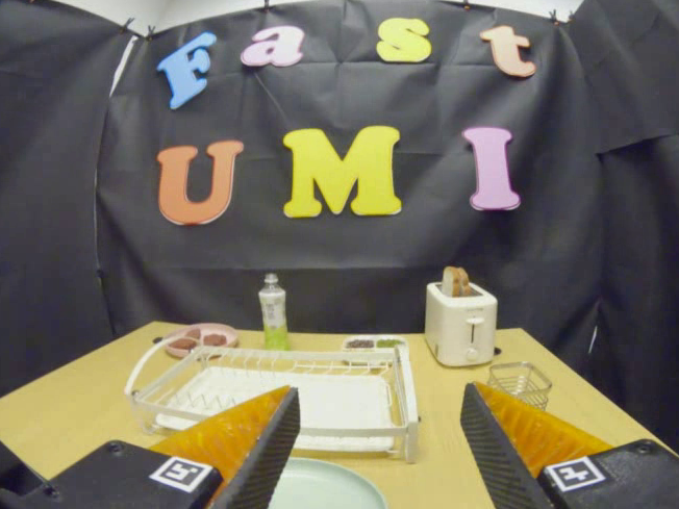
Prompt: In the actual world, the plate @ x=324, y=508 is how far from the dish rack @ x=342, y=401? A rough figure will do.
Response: As the crow flies, the plate @ x=324, y=508 to the dish rack @ x=342, y=401 is 27 cm.

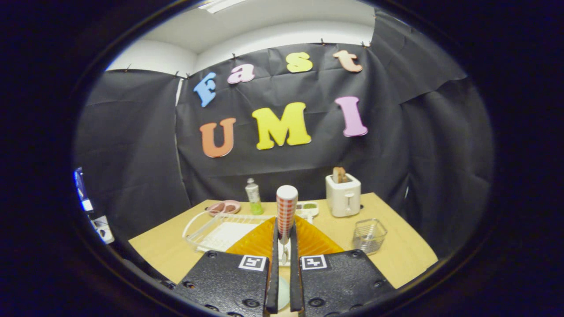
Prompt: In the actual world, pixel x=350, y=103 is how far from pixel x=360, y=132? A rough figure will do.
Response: As the crow flies, pixel x=350, y=103 to pixel x=360, y=132 is 23 cm.

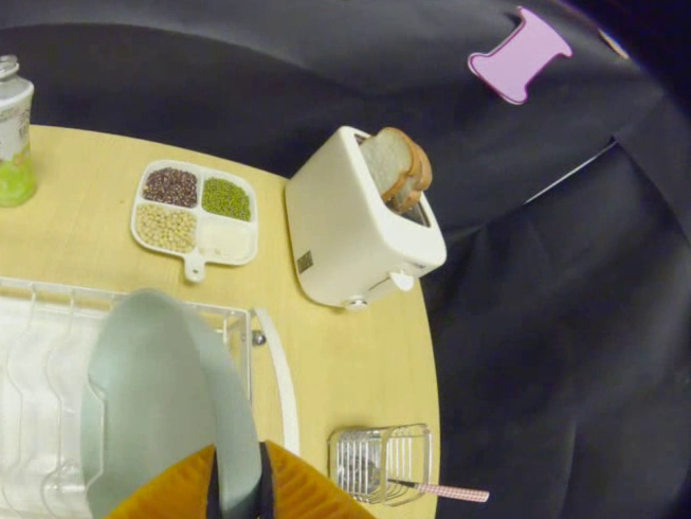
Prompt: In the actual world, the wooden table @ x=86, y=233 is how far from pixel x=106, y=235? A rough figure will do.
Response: As the crow flies, the wooden table @ x=86, y=233 to pixel x=106, y=235 is 3 cm.

